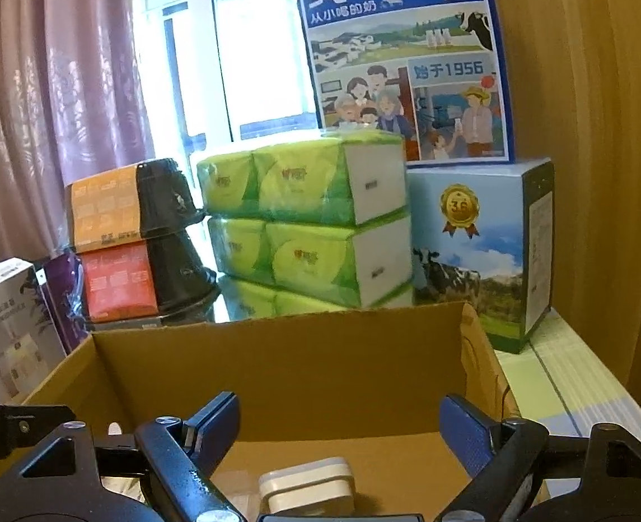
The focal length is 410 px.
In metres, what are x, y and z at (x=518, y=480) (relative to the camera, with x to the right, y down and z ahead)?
(0.036, 0.039, 0.062)

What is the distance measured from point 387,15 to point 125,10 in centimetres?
118.0

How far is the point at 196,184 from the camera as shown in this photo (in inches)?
21.15

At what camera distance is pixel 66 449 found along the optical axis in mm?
71

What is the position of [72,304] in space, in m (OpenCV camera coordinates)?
(-0.349, 0.054, 0.513)

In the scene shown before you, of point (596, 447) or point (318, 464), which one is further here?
point (318, 464)

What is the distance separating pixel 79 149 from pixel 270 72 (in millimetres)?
892

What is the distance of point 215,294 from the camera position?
20.33 inches

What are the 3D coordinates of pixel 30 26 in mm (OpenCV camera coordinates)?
(-1082, -897, 1095)

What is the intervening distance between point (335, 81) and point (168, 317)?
336 millimetres

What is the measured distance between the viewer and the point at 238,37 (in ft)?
5.950

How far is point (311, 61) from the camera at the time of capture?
456mm

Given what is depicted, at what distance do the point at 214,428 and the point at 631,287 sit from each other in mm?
738

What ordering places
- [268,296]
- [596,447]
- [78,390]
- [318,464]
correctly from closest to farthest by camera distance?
[596,447], [318,464], [78,390], [268,296]

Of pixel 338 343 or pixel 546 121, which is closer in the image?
pixel 338 343

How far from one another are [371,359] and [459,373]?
72mm

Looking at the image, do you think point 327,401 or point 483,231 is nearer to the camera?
point 327,401

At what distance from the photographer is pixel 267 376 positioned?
331mm

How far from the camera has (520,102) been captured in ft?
1.635

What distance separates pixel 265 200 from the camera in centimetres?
44.4

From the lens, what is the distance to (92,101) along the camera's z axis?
125.0cm

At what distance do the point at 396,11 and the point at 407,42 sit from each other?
0.040 meters

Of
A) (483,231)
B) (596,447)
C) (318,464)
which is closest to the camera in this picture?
(596,447)
